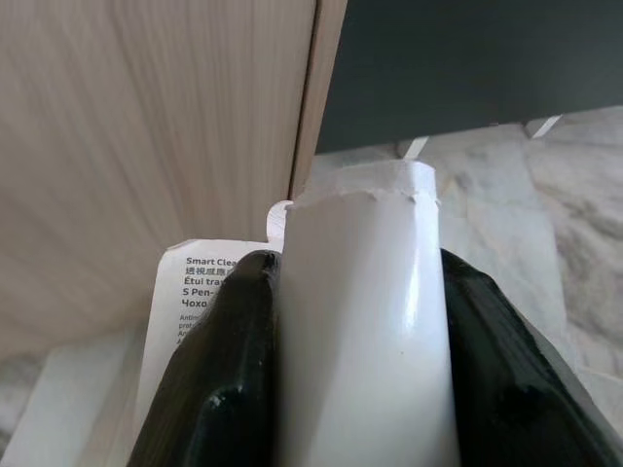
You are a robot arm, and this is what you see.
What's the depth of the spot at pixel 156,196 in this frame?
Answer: It's roughly 11.7 inches from the lens.
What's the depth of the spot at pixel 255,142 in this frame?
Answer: It's roughly 11.1 inches from the lens.
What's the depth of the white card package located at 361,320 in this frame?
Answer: It's roughly 2.3 inches from the lens.
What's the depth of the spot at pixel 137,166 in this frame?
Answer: It's roughly 10.2 inches from the lens.
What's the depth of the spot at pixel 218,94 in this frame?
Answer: It's roughly 9.0 inches from the lens.
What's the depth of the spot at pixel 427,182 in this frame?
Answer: It's roughly 2.7 inches from the lens.
